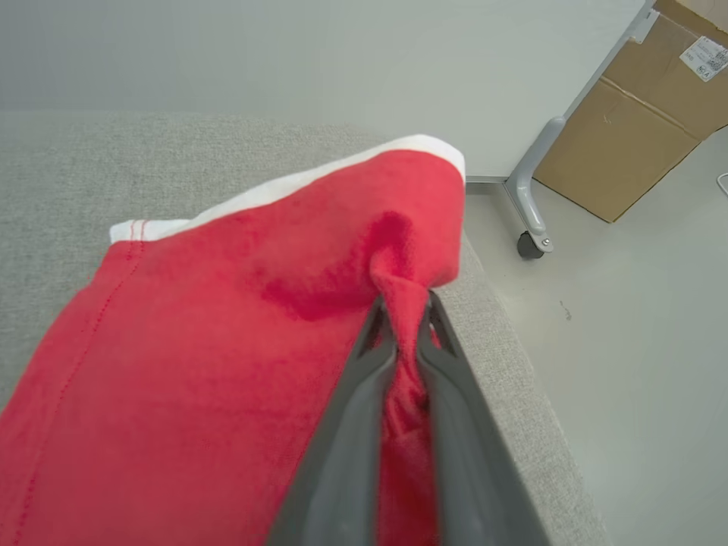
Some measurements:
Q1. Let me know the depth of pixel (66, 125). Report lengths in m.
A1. Approximately 0.243 meters.

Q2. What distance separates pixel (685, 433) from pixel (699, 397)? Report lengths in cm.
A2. Just about 8.5 centimeters.

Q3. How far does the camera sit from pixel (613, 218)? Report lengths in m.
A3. Pixel (613, 218) sits about 0.789 meters away.

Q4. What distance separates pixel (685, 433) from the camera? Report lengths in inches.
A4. I'd say 21.2 inches.

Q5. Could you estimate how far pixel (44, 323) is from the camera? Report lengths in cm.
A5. Depth: 17.3 centimeters.

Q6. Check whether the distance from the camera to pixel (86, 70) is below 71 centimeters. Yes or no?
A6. Yes.

